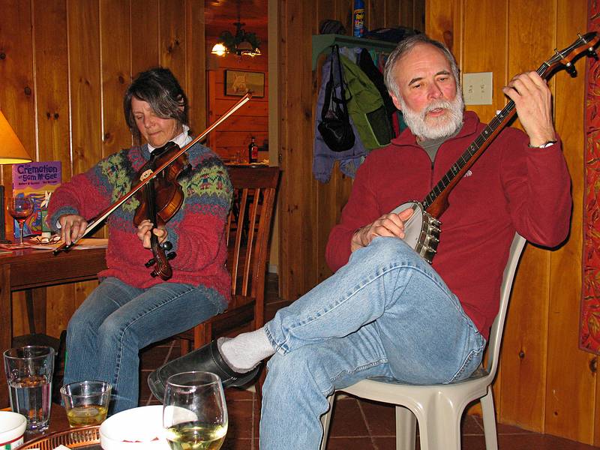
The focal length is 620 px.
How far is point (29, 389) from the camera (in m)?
1.15
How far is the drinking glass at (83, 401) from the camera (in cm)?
103.2
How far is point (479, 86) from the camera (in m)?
2.19
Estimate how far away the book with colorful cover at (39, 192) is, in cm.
271.5
